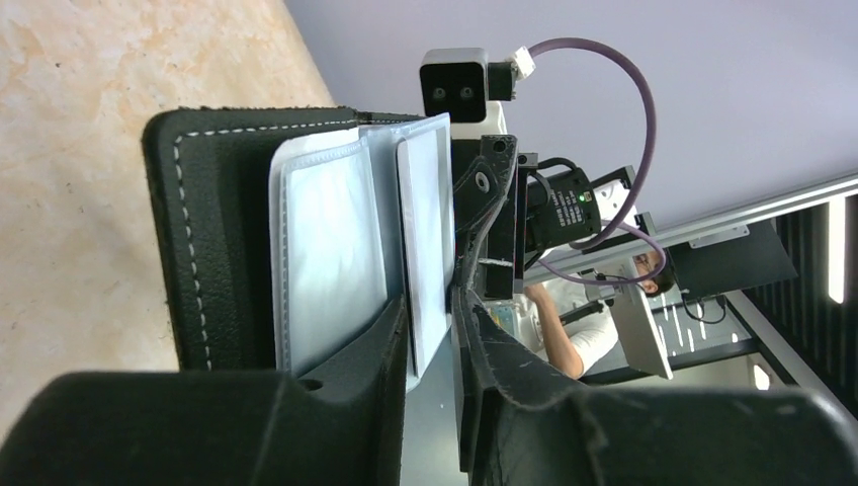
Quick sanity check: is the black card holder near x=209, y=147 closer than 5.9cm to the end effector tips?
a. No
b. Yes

a

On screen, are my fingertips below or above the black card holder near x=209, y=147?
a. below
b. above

a

